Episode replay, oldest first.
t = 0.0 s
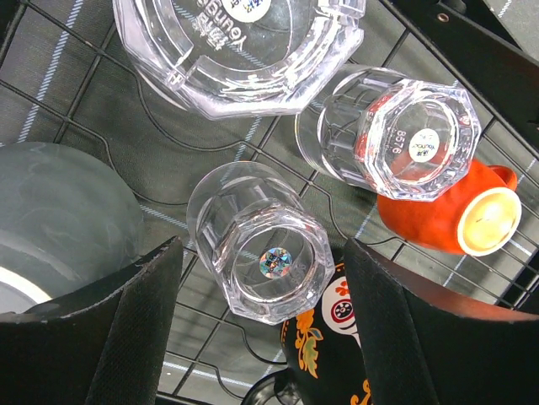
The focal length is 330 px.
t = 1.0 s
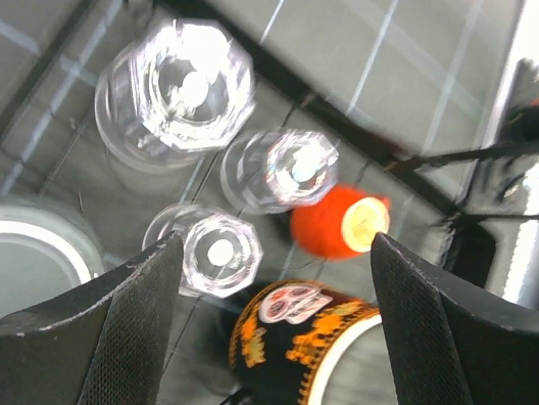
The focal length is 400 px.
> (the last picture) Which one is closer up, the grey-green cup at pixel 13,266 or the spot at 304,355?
Between the spot at 304,355 and the grey-green cup at pixel 13,266, the nearer to the camera turns out to be the grey-green cup at pixel 13,266.
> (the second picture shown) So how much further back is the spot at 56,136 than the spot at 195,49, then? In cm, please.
The additional distance from the camera to the spot at 56,136, beyond the spot at 195,49, is 7.1cm.
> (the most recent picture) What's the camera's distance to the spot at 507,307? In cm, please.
The spot at 507,307 sits 7.9cm from the camera.
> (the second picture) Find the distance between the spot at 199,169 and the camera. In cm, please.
In camera coordinates, the spot at 199,169 has a depth of 32.2cm.
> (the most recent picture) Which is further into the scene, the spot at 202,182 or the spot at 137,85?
Comparing the spot at 202,182 with the spot at 137,85, the object at greater depth is the spot at 202,182.
